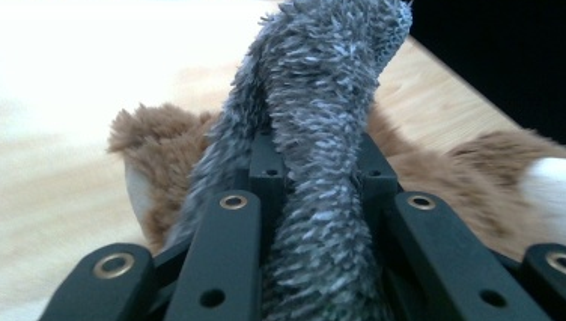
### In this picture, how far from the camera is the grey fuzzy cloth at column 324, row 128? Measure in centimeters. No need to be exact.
9

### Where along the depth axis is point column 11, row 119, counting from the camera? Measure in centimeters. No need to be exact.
22

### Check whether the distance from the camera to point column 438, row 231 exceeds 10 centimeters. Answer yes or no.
No.

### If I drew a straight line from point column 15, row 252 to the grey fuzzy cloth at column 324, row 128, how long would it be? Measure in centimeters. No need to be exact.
18

